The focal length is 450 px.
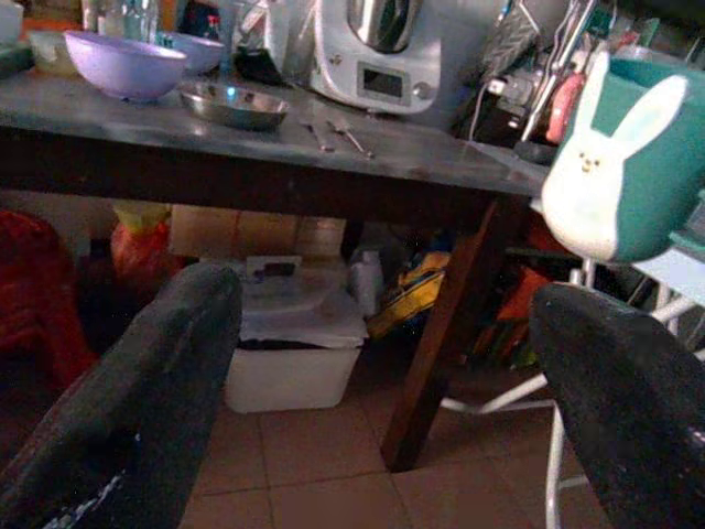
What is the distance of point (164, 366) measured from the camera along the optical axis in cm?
6.6

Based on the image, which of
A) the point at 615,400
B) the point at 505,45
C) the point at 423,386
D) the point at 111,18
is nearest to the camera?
the point at 615,400

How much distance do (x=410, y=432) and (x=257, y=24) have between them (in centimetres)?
96.8

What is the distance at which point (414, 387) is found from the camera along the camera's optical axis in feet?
2.982

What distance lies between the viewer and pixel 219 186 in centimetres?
55.0

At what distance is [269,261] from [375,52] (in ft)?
1.732

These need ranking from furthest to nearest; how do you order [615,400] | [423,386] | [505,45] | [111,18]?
1. [505,45]
2. [423,386]
3. [111,18]
4. [615,400]

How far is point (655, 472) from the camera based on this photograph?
2.56 inches

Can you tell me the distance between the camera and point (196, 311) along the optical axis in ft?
0.254

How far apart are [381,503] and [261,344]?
43.2 centimetres

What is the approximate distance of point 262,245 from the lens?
1.097 meters

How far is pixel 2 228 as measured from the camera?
0.690 metres

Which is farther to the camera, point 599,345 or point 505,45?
point 505,45

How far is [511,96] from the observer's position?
1.077 metres

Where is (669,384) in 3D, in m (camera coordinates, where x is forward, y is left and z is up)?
(0.065, -0.045, -0.017)

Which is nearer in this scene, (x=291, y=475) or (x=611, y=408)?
(x=611, y=408)

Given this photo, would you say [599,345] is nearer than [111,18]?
Yes

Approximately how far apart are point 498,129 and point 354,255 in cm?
48.3

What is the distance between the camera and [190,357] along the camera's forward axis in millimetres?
72

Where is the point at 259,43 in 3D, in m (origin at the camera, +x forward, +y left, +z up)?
(1.039, 0.227, 0.510)

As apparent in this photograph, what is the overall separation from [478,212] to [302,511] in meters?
0.694

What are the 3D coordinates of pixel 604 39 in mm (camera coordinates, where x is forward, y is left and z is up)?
(1251, -687, 627)

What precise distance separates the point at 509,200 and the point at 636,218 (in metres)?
0.441
